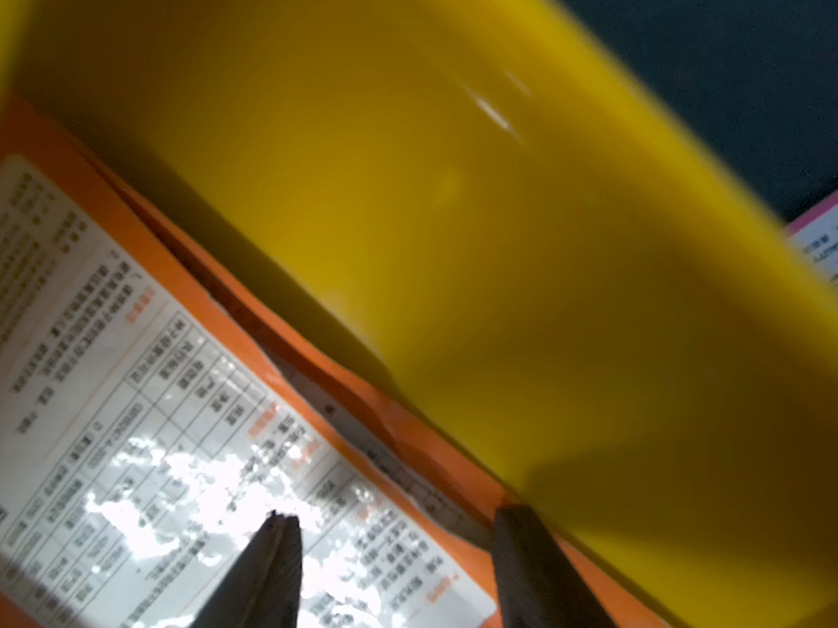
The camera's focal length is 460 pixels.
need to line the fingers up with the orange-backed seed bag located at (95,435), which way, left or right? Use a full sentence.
Horizontally, the orange-backed seed bag located at (95,435) is offset from the gripper to the left.
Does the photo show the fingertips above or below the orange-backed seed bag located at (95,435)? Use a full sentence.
The fingertips appear below the orange-backed seed bag located at (95,435) in the photo.
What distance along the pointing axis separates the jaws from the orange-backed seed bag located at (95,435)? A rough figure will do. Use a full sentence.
Moving straight along its axis, the tool tip reaches the level of the orange-backed seed bag located at (95,435) after 0.02 m.
